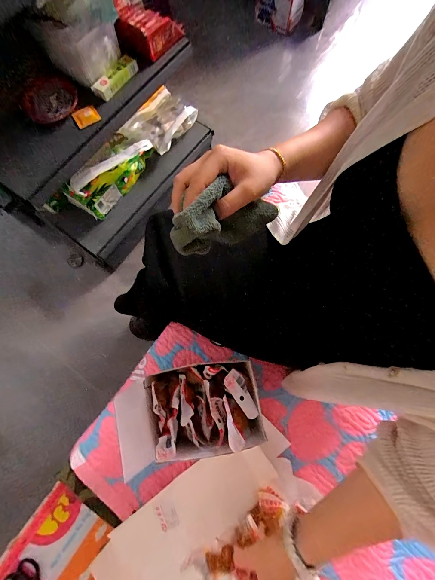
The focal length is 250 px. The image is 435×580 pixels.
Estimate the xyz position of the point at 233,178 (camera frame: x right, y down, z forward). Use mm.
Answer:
(17, -119, 271)

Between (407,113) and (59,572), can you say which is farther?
(59,572)

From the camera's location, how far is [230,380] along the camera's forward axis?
0.398 meters

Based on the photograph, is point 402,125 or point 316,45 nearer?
point 402,125

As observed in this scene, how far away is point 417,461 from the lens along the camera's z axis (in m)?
0.267

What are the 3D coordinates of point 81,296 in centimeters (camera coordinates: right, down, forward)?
(-56.2, 2.6, 104.0)

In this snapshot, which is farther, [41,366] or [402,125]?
[41,366]

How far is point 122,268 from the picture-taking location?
41.01 inches

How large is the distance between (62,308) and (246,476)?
91.3 cm

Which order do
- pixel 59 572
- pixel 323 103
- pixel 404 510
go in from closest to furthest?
pixel 404 510, pixel 59 572, pixel 323 103

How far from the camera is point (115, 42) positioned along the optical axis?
27.36 inches

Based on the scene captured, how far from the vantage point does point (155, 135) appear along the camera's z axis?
1.004 m

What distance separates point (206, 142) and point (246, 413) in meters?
1.047

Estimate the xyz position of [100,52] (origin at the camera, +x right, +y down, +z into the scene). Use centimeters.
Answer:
(-30.9, -63.0, 66.7)

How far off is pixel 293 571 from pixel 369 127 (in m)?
0.550

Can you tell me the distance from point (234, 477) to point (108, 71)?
1.068 m

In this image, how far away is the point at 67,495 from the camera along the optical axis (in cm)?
51.4

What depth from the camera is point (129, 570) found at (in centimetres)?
45.2

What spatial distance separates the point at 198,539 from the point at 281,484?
17.8 centimetres

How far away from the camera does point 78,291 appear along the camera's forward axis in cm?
102.6

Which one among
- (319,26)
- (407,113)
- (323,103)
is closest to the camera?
(407,113)

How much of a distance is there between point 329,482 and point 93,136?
98.5cm

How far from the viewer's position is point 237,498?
20.31 inches
